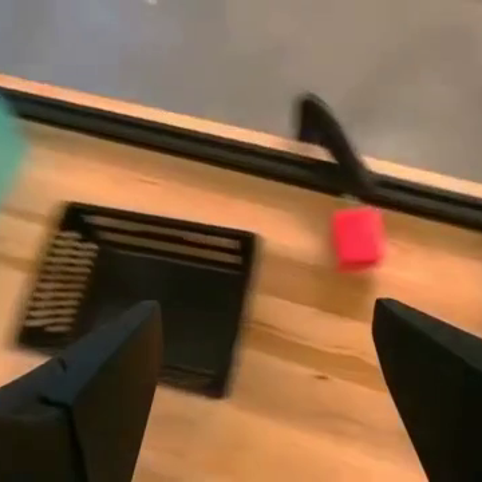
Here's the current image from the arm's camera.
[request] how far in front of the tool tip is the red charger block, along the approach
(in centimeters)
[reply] Roughly 20.9 centimetres.
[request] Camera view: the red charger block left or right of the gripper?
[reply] Right.
